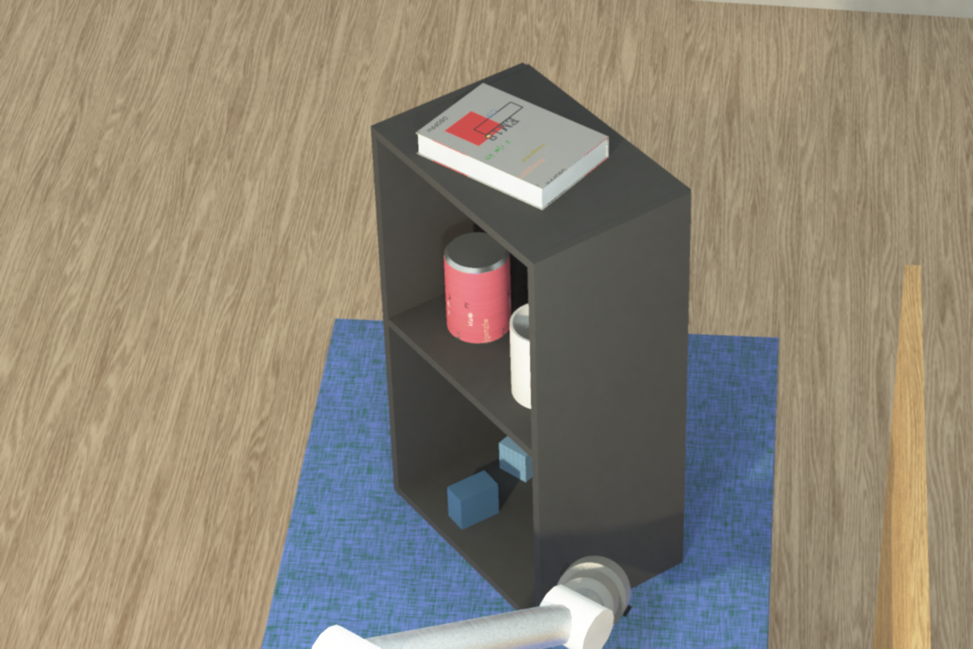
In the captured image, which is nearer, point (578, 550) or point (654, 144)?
point (578, 550)

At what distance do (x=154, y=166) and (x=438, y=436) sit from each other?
1996 mm

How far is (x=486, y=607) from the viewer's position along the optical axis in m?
3.315

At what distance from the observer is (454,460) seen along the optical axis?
11.467ft

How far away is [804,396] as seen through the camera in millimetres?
4766

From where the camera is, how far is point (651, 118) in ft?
17.715

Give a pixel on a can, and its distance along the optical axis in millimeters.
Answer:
[477, 288], 3197 millimeters

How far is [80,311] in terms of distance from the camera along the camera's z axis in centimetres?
499.3

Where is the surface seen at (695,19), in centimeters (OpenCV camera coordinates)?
(41.5, -60.5, 565.7)

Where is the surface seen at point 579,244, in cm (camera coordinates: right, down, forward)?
(9.7, -8.3, 296.0)

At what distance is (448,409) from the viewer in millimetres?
3440

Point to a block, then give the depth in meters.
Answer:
(473, 499), 3.383 meters

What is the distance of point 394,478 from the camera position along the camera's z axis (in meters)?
3.462

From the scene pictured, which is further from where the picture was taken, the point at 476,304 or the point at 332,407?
the point at 332,407

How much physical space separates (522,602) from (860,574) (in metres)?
1.254

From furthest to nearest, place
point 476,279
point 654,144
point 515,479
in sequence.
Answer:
point 654,144
point 515,479
point 476,279

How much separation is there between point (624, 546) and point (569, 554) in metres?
0.084

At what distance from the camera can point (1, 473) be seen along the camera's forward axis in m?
4.672

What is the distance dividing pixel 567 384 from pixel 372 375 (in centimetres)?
62.3
